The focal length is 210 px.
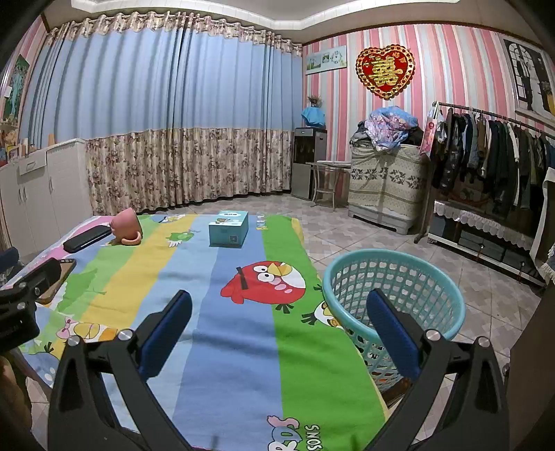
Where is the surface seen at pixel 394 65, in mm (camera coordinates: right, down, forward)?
(1402, -1960, 1722)

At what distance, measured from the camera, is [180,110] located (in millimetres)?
2011

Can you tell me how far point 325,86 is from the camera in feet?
8.491

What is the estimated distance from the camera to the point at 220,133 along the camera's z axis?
2.431m

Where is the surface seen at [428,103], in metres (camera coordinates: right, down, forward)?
(1.648, -1.368, 1.614)

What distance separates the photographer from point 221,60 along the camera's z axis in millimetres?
2033

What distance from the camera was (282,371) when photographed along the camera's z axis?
17.3cm

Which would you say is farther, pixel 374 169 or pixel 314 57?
pixel 314 57

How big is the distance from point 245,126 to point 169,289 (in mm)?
2730

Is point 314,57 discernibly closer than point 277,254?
No

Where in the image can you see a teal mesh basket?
[394, 294]

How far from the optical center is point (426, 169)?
1.662m

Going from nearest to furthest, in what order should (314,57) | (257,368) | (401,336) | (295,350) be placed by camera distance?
(401,336)
(257,368)
(295,350)
(314,57)

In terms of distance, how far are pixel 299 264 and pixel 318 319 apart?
140 millimetres

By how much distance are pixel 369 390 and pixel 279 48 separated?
3652mm

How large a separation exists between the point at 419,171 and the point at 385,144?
0.405 meters

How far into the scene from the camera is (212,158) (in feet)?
8.154

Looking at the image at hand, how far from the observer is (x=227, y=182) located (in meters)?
2.715
